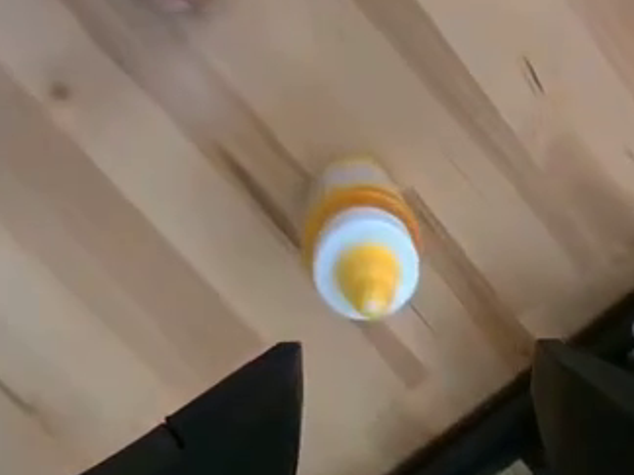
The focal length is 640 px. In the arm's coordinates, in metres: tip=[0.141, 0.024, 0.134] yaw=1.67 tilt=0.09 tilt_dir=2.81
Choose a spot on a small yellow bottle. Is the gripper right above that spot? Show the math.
Small yellow bottle: at (361, 237)
Spot straight below the gripper: (409, 292)
Gap right in the picture ≈ -0.012 m
Gap up in the picture ≈ 0.012 m
Picture right, in the arm's axes = (cos(yaw), sin(yaw)) = (cos(1.67), sin(1.67)) = (-0.099, 0.995)
Picture up, in the arm's axes = (-sin(yaw), cos(yaw)) = (-0.995, -0.099)
Move = gap right · picture right + gap up · picture up = -0.012 · (-0.099, 0.995) + 0.012 · (-0.995, -0.099) = (-0.011, -0.013) m
Goal = tip + move = (0.141, 0.024) + (-0.011, -0.013) = (0.130, 0.011) m
Length of the move = √((-0.011)² + (-0.013)²) = 0.017 m
Lined up (within 0.02 m)? 0.017 < 0.02, so yes
